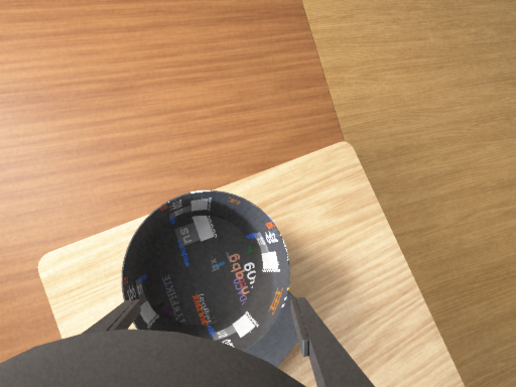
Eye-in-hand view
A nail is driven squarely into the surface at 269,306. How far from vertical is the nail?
86 deg
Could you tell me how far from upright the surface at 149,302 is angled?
8 deg
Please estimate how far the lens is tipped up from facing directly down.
17 deg
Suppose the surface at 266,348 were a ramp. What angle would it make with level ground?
0 deg
